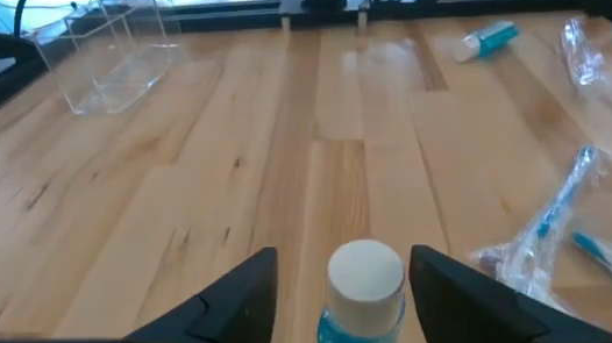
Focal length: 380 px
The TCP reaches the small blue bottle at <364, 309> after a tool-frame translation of 4 mm right, 9 mm down and 10 mm back.
